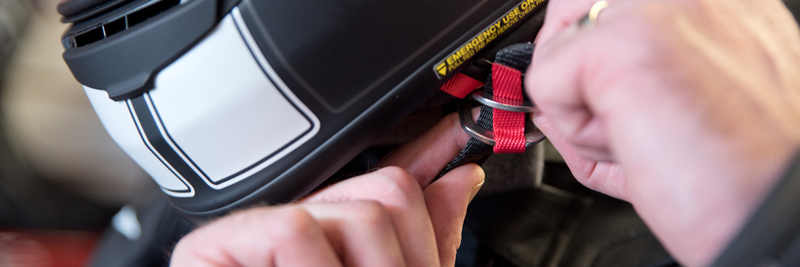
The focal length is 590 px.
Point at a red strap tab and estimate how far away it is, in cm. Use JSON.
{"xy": [505, 117], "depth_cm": 21.9}
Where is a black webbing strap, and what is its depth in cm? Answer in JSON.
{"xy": [485, 116], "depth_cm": 22.4}
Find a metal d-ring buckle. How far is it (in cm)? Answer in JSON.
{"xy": [489, 134], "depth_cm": 22.3}
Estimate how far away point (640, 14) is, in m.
0.159
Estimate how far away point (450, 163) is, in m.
0.241
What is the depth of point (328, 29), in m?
0.205
